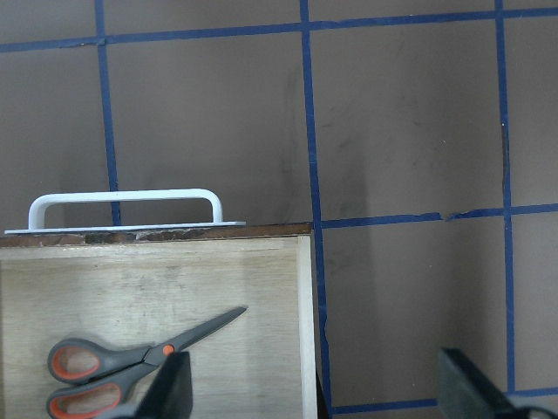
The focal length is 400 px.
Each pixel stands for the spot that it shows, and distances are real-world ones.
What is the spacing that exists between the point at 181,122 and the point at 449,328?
0.422 metres

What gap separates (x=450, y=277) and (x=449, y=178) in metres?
0.124

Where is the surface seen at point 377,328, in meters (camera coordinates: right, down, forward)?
(0.118, 0.154, 0.510)

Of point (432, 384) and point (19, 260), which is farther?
point (432, 384)

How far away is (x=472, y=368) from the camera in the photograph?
0.126 metres

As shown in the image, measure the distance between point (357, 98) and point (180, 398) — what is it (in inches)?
16.88

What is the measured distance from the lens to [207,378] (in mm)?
383

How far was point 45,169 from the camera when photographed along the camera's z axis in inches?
19.18

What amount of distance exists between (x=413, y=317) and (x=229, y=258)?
0.867 ft

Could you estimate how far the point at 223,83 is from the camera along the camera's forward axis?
1.596 feet

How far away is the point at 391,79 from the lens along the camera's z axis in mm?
491

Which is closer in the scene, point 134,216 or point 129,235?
point 129,235

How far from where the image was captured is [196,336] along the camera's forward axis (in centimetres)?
38.1

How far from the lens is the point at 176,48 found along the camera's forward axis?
18.99 inches

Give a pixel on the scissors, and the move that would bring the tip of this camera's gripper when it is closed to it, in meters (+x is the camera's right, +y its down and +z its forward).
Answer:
(130, 366), offset (-0.154, 0.089, 0.216)

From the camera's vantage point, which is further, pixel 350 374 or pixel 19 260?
pixel 350 374

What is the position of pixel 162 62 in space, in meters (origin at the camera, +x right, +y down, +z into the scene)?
(-0.146, -0.173, 0.483)

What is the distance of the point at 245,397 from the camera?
0.384 m
